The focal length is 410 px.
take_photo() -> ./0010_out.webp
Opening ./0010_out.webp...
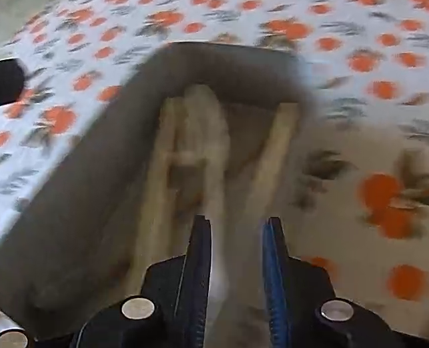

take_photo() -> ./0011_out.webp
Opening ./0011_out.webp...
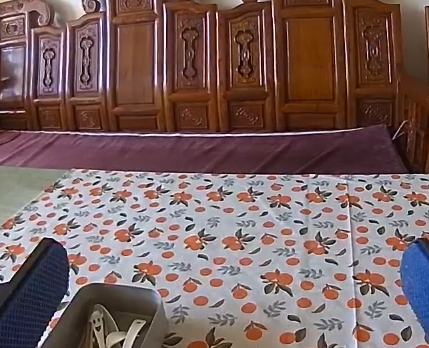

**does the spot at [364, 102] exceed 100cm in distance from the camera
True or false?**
True.

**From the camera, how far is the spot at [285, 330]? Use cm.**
About 50.1cm.

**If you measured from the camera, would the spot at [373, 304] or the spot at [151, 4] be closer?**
The spot at [373, 304].

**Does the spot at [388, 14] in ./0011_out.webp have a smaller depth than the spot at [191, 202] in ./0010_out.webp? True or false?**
False.

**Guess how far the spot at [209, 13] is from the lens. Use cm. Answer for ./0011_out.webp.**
About 151.2cm.

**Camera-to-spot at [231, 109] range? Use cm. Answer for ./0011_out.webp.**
About 155.9cm.

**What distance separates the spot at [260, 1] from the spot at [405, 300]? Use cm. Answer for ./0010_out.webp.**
About 33.1cm.

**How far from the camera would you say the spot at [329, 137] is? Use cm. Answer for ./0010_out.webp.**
About 26.3cm.

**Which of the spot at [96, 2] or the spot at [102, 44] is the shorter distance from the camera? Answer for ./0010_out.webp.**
The spot at [102, 44].

